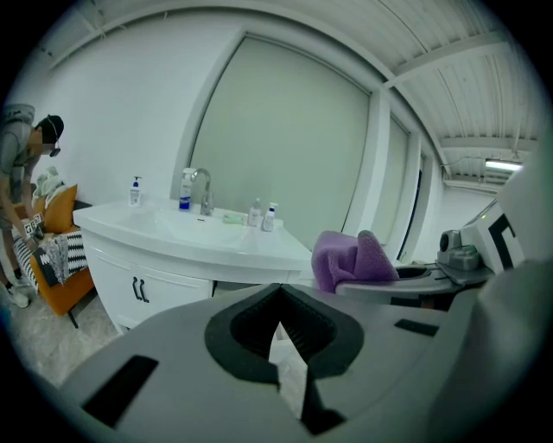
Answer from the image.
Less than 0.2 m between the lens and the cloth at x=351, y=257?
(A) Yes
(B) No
A
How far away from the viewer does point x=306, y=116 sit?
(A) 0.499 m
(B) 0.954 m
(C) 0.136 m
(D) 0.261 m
B
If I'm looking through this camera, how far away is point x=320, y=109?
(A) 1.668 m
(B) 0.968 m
B
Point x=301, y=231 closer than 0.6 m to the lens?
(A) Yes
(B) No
B
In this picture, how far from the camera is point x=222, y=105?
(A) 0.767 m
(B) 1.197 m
A
